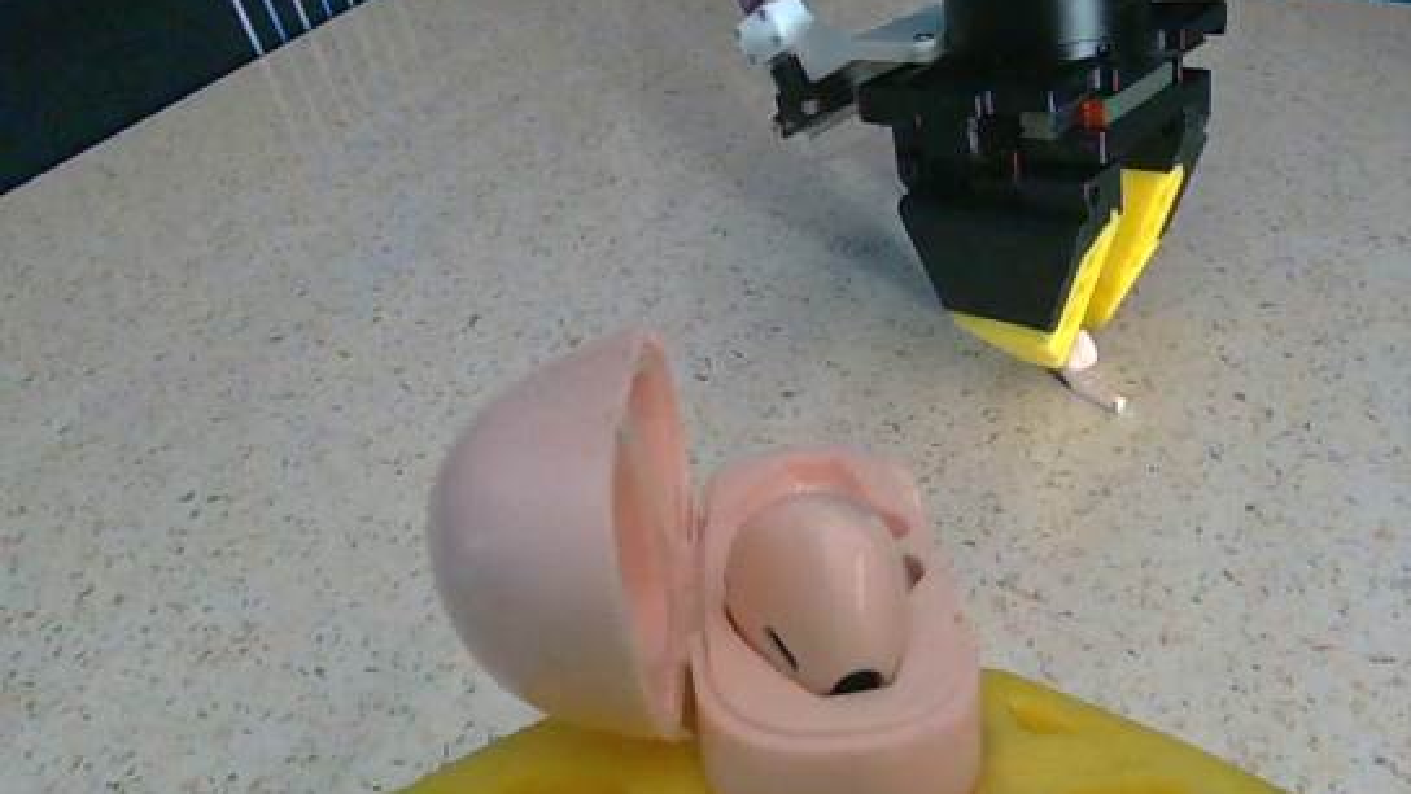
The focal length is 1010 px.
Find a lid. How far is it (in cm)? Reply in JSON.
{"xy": [561, 496], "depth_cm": 6.3}
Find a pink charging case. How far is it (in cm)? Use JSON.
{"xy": [579, 556], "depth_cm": 6.1}
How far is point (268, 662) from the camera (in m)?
0.268
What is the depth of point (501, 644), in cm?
6.3
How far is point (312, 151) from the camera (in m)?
0.485
